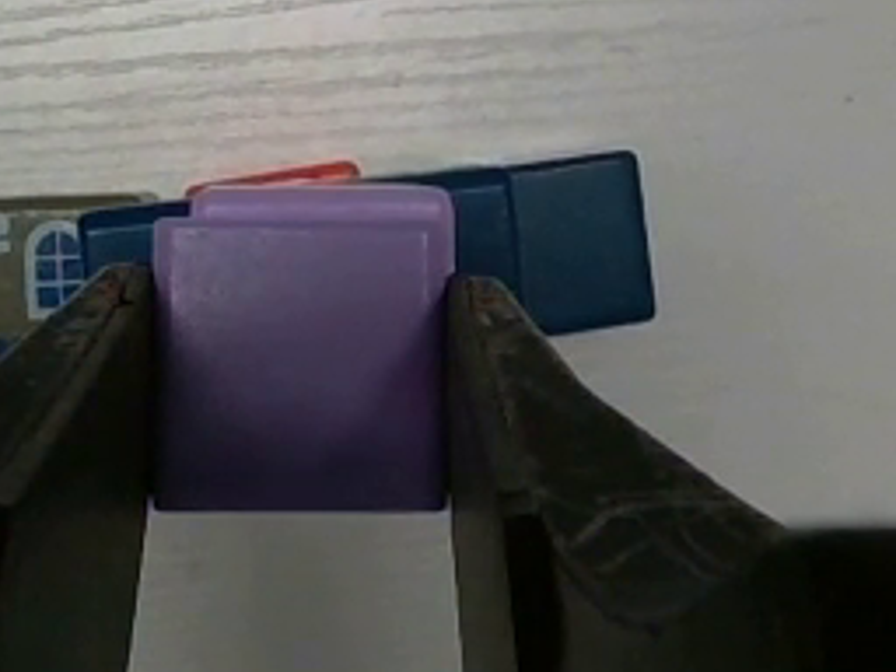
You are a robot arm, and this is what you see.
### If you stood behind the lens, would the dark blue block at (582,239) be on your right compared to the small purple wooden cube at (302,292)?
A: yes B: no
A

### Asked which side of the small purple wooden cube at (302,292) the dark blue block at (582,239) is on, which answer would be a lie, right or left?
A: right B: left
B

